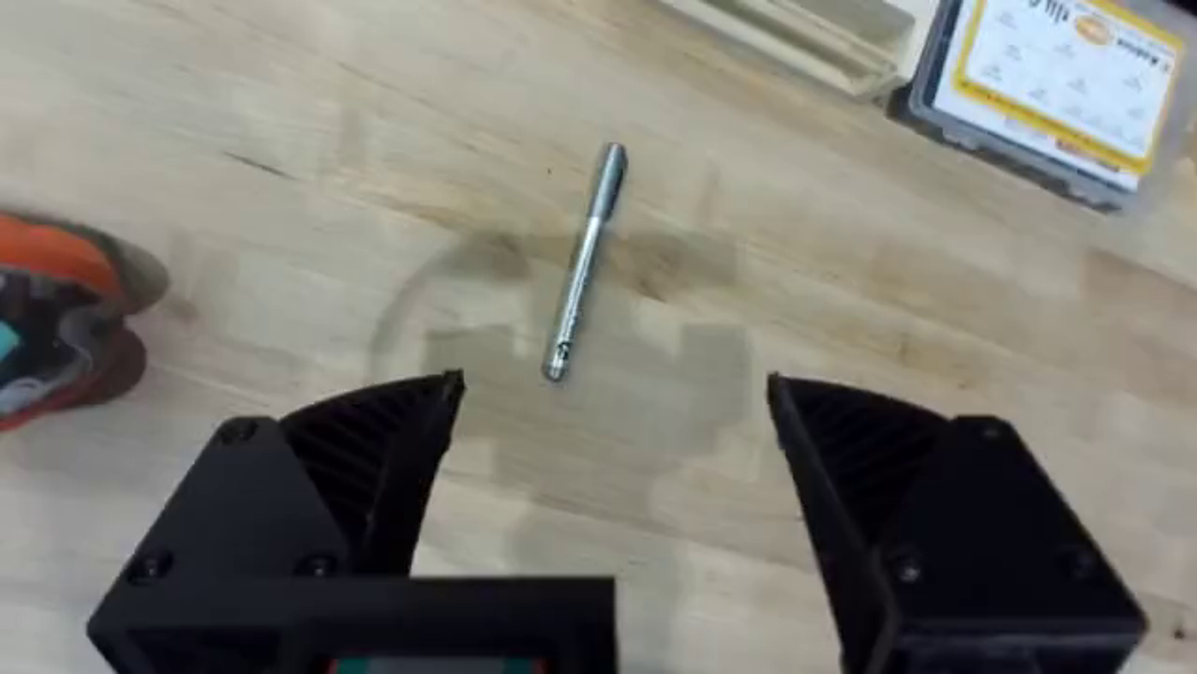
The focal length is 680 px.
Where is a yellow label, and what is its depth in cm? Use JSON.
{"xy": [1067, 75], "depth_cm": 42.8}
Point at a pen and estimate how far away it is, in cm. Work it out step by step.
Location: (584, 261)
Opposite edges: (553, 381), (618, 144)
Apparent span = √((618 - 553)² + (381 - 144)²) = 246 px
Real span ≈ 14.1 cm
Distance from the camera = focal length · real span / apparent span = 680 · 14.1 / 246 = 39.0 cm
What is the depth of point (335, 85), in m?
0.368
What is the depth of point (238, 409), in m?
0.367
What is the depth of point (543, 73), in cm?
39.3
